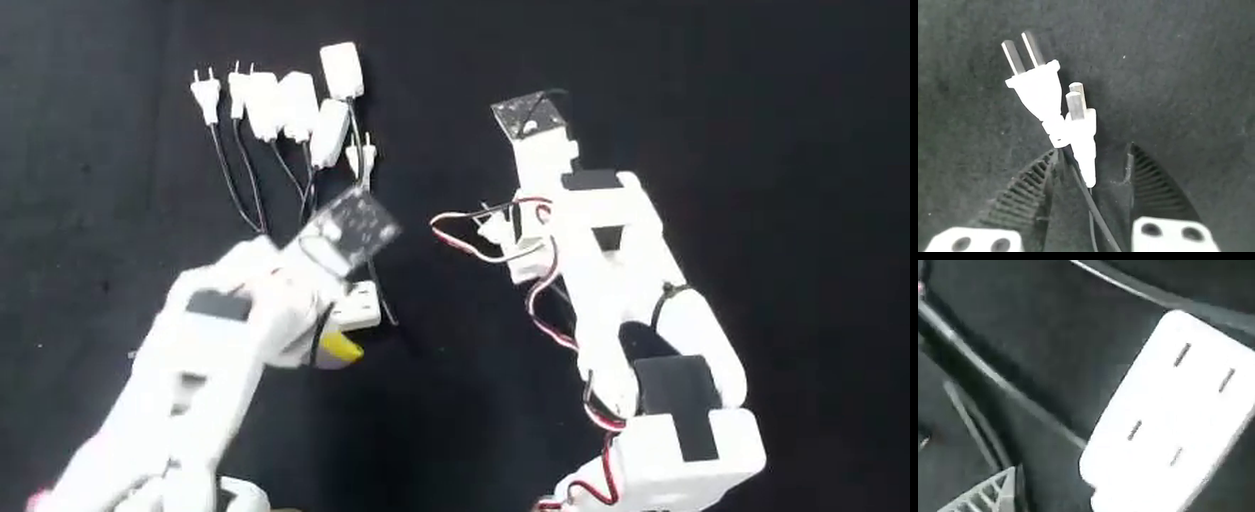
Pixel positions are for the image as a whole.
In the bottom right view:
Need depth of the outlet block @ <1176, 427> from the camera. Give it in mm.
roughly 133 mm

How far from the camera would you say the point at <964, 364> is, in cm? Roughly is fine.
roughly 15 cm

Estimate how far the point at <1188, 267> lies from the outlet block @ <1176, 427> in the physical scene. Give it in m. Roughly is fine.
roughly 0.04 m

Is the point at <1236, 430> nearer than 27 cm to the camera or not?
yes

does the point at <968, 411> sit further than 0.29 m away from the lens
no

